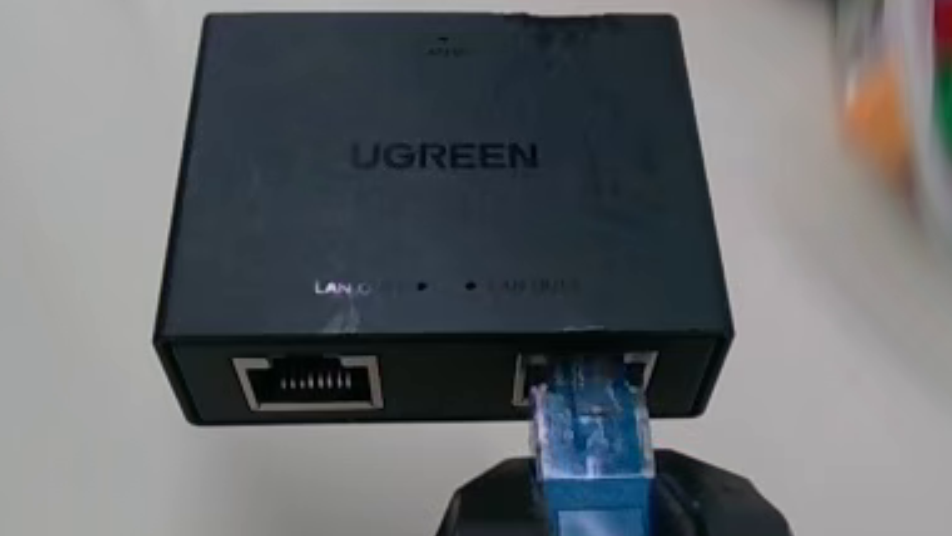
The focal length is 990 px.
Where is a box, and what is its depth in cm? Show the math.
Location: (442, 211)
Edge pixels: (171, 219), (712, 219)
Apparent size = 712 - 171 = 541 px
Actual size ≈ 5.6 cm
Depth = focal length · actual size / apparent size = 990 · 5.6 / 541 = 10.2 cm
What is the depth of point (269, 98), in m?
0.107
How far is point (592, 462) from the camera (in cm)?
9.4
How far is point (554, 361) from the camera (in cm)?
9.8
